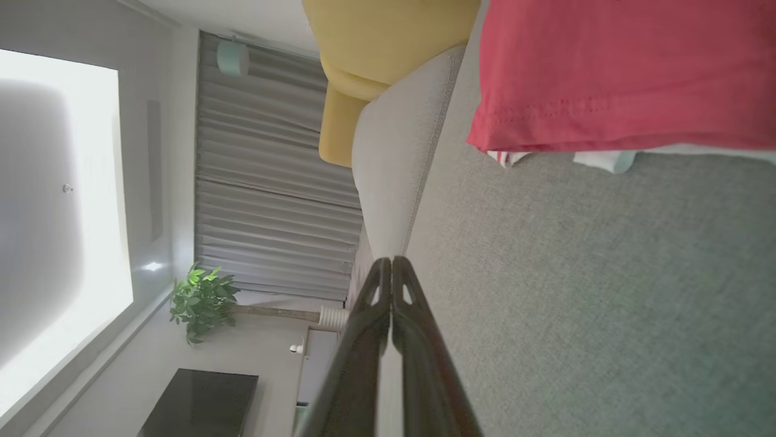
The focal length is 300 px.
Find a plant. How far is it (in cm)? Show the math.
Location: (203, 293)
Endpoints: (199, 342), (206, 275)
Apparent size = √((206 - 199)² + (342 - 275)²) = 67 px
Actual size ≈ 69.7 cm
Depth = focal length · actual size / apparent size = 300 · 69.7 / 67 = 312.1 cm
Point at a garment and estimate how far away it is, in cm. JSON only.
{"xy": [615, 74], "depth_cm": 10.1}
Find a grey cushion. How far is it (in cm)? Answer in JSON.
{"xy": [408, 123], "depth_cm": 65.0}
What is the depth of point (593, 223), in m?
0.140
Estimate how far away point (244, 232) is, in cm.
371.4
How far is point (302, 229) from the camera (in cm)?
380.9
